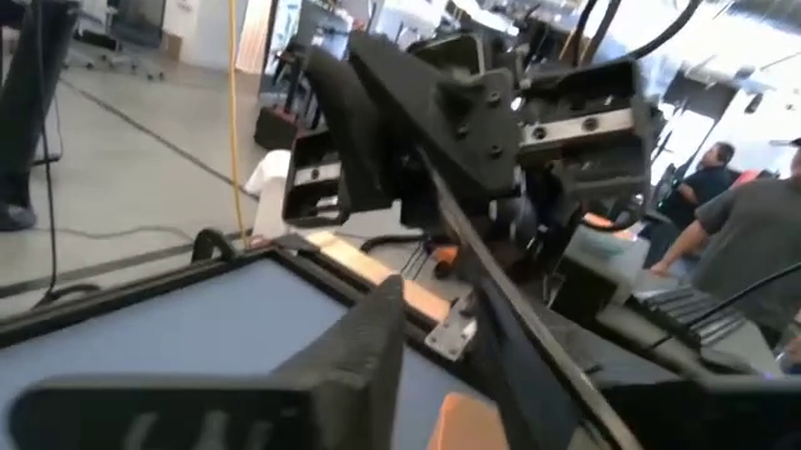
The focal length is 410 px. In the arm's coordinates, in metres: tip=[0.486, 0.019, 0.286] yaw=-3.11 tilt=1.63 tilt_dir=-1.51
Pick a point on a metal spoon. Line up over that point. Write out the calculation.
Metal spoon: at (538, 331)
Where the gripper would land: below the picture
Offset right in the picture ≈ 0.009 m
Offset up in the picture ≈ -0.036 m, ignoring height (the point only appears above the landing spot because of the viewpoint)
Picture right, in the arm's axes = (cos(yaw), sin(yaw)) = (cos(-3.11), sin(-3.11)) = (-1.000, -0.032)
Picture up, in the arm's axes = (-sin(yaw), cos(yaw)) = (0.032, -1.000)
Move = offset right * picture right + offset up * picture up = 0.009 * (-1.000, -0.032) + (-0.036) * (0.032, -1.000) = (-0.010, 0.036) m
New position = tip + move = (0.486, 0.019) + (-0.010, 0.036) = (0.476, 0.055) m
Length of the move = sqrt((-0.010)^2 + 0.036^2) = 0.037 m
Already lined up (within 0.02 m)? 0.037 >= 0.02, so no
